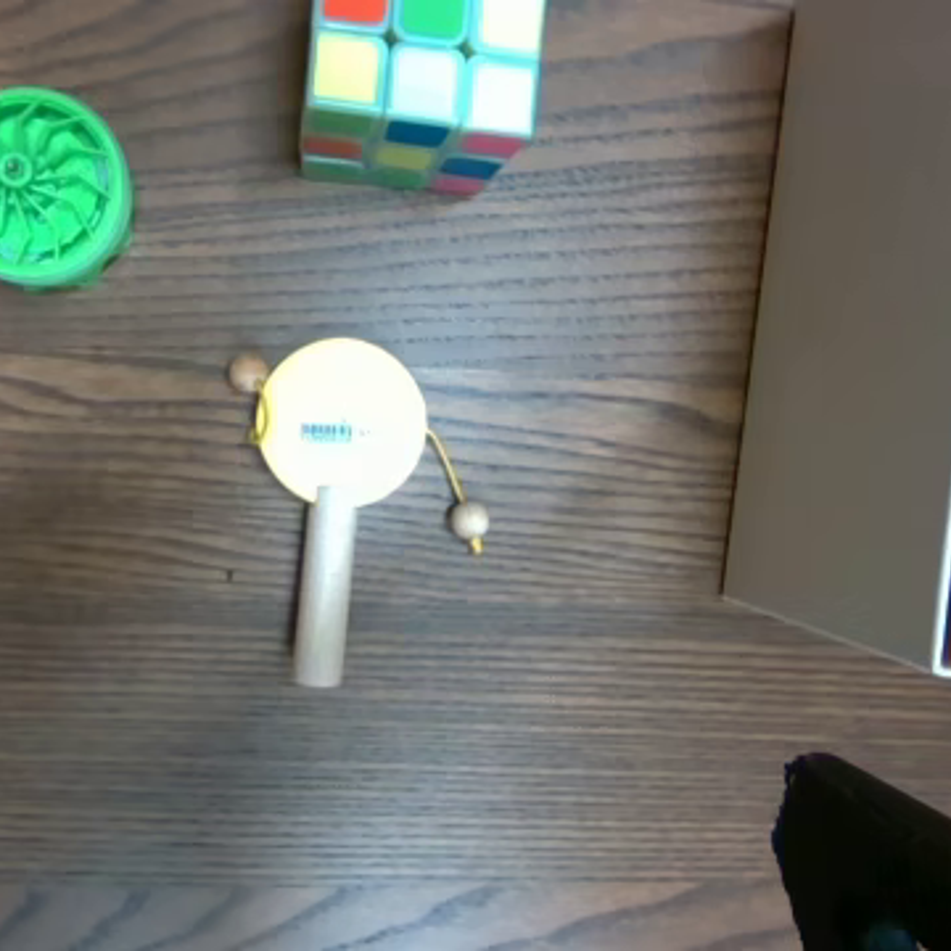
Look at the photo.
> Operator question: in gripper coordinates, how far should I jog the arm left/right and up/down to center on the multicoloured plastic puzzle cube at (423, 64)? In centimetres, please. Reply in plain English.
To center the multicoloured plastic puzzle cube at (423, 64) on the tool axis, the gripper moves 1.4 cm right and 7.1 cm up.
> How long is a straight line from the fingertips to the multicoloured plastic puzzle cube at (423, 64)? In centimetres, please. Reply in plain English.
The multicoloured plastic puzzle cube at (423, 64) sits 17.2 cm from the gripper's fingertips.
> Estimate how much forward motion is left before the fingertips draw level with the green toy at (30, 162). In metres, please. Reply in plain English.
The green toy at (30, 162) lies ahead of the gripper tips, along the gripper axis, by 0.168 m.
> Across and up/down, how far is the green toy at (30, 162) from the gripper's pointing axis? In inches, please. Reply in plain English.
The sideways and vertical offset from the gripper's axis to the green toy at (30, 162) is 3.5 in left and 1.9 in up.
